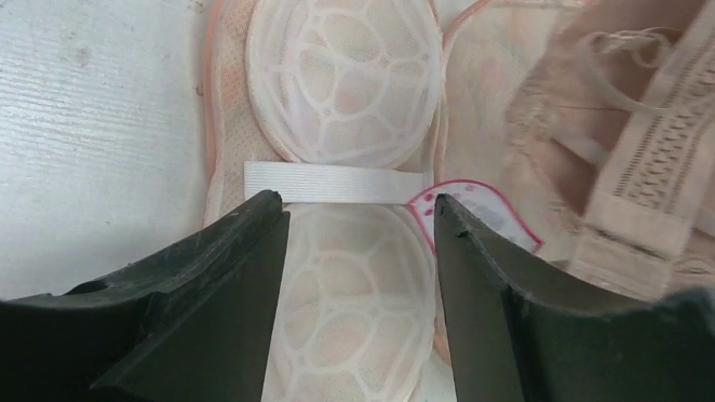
* **the white strap at pixel <307, 183> lateral side vs the fingertips:** Left
* **the white tag at pixel <475, 196> sideways distance from gripper:** Right by 8.0 centimeters
* **the white strap at pixel <307, 183> depth along approach from fingertips:** 7.5 centimeters
